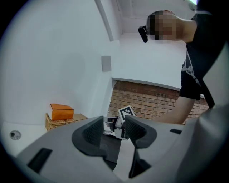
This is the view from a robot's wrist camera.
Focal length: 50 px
Between the point at (152, 124) and the point at (132, 112), the one more in the foreground is the point at (152, 124).
When the point at (129, 131) and the point at (156, 90) are compared by camera distance, the farther is the point at (156, 90).
In this image, the depth of the point at (87, 87) is roughly 558 millimetres.
The distance from the camera to the point at (150, 88) minus the distance to the point at (68, 101) comes out to 404 millimetres.
The distance from the point at (150, 88) to the point at (132, 112) is 723 millimetres.
